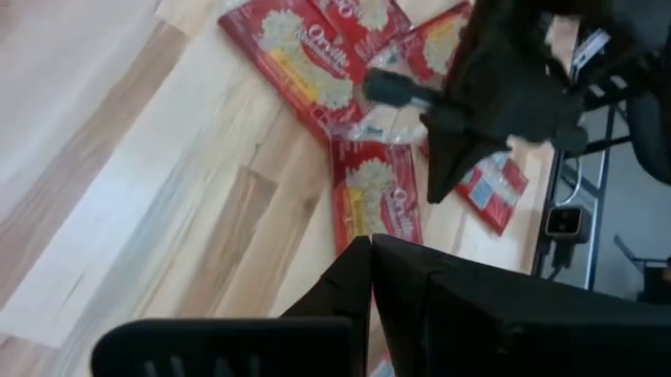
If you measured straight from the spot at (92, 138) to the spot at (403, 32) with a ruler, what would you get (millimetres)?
Just about 373 mm.
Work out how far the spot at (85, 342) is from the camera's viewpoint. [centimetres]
It's 24.0 cm away.
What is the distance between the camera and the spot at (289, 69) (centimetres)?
It's 36.5 cm away.
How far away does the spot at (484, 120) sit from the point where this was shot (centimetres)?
Maybe 24.3 cm.
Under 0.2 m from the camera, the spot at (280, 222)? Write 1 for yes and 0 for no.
0
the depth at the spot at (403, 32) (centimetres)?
44.7 cm from the camera.
